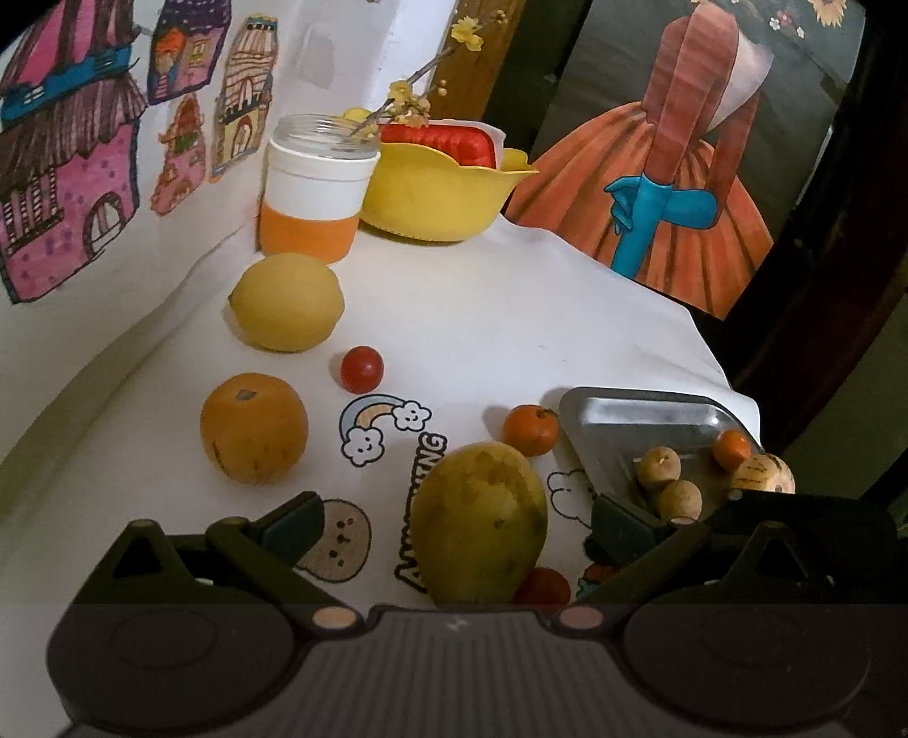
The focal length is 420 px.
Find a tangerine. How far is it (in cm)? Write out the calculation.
Position in the image: (531, 430)
Endpoints: (505, 419), (556, 441)
Size in the image = sqrt((556 - 505)**2 + (441 - 419)**2) = 56 px
Actual size ~ 3.1 cm
Depth = focal length * actual size / size in the image = 420 * 3.1 / 56 = 23.2 cm
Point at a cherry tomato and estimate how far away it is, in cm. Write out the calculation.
Position in the image: (362, 369)
Endpoints: (361, 346), (361, 394)
Size in the image = 394 - 346 = 48 px
Actual size ~ 2.6 cm
Depth = focal length * actual size / size in the image = 420 * 2.6 / 48 = 22.8 cm
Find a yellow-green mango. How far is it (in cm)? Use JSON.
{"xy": [480, 523], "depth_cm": 13.4}
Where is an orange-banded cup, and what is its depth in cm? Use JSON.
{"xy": [315, 188], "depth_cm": 25.3}
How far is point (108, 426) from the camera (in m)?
0.149
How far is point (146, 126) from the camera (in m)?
0.110
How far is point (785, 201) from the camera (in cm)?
65.1
